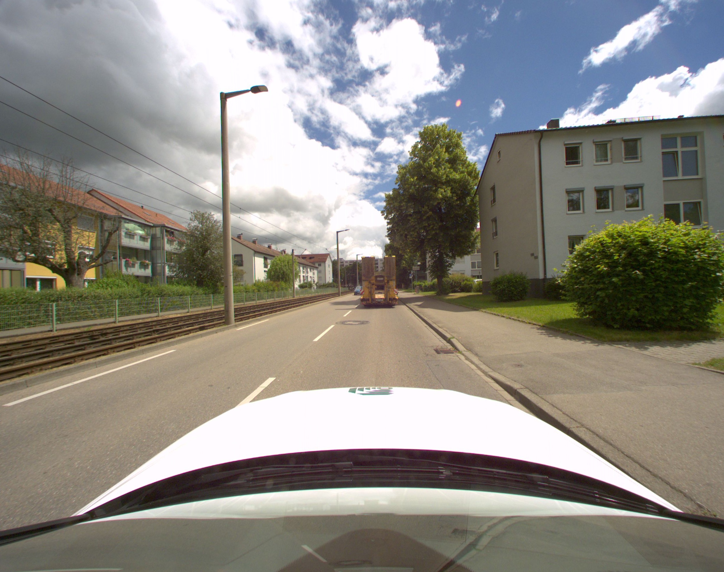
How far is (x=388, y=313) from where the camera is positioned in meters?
14.5

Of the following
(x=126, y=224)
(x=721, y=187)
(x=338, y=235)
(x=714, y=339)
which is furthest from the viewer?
(x=338, y=235)

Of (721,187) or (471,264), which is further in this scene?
(471,264)

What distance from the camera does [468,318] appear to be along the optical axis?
10.6 m

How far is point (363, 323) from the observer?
35.7 feet

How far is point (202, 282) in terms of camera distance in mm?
25482

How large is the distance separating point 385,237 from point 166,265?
2268cm

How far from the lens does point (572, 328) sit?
6.84m

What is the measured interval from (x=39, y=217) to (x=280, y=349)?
17.9 meters

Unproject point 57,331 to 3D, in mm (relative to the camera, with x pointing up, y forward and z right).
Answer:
(-1889, 10885, -12423)

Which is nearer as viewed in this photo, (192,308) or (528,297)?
(528,297)

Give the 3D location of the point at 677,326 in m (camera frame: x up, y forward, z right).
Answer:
(-0.95, 6.26, 7.18)

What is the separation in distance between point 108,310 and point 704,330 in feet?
78.9

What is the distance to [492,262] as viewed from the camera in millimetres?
22247

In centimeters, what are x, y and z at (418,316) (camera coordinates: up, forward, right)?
(-153, 1287, 243)

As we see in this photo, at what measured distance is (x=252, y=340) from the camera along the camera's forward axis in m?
7.77

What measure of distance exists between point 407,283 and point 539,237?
5701cm

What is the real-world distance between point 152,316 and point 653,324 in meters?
21.2

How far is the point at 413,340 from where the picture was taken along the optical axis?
7429mm

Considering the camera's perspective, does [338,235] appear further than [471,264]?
No

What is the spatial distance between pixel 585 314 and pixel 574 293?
621mm

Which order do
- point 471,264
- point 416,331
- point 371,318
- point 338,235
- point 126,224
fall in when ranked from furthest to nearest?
point 471,264 → point 338,235 → point 126,224 → point 371,318 → point 416,331

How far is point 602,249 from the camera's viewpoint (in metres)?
6.86
